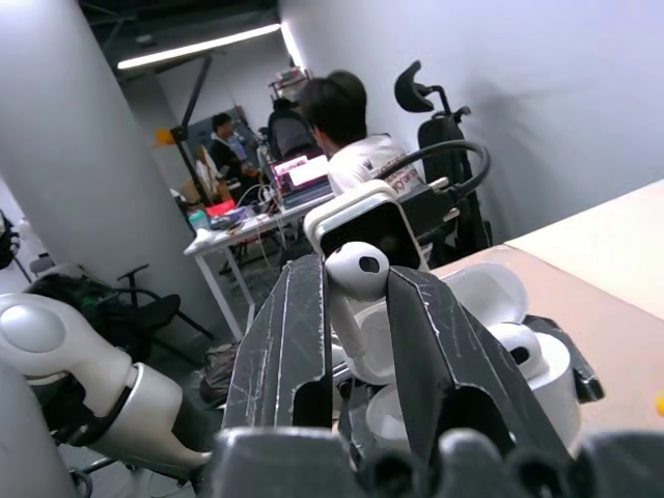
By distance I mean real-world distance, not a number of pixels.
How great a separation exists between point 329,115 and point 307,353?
1128 mm

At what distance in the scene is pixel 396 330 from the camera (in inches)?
3.55

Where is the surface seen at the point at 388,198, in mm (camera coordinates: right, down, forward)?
(28, -22, 184)

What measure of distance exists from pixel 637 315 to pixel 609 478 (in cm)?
50.8

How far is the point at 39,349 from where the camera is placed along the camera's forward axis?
0.840 ft

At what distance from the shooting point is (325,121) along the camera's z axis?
1.138 m

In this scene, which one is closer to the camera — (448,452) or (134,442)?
(448,452)

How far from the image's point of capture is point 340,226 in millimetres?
185

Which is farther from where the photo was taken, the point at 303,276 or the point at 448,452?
the point at 303,276

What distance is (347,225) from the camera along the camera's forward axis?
0.185 metres

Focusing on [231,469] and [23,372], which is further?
[23,372]

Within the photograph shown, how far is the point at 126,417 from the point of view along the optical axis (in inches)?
11.23

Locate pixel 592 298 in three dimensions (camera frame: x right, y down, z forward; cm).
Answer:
(33.2, 6.2, 50.3)

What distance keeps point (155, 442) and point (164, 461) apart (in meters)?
0.021

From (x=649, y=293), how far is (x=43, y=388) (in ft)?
1.966

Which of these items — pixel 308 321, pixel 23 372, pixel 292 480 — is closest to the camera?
pixel 292 480

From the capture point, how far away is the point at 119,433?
28.4 centimetres

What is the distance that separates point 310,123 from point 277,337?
1.167 m

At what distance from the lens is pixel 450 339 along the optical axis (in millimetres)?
67

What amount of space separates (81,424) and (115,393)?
0.027m

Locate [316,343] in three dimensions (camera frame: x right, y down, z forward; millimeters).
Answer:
(-1, 15, 66)

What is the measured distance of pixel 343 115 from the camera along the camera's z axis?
112.4 centimetres

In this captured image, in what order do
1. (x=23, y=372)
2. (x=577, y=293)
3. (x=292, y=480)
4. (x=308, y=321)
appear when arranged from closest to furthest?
(x=292, y=480)
(x=308, y=321)
(x=23, y=372)
(x=577, y=293)
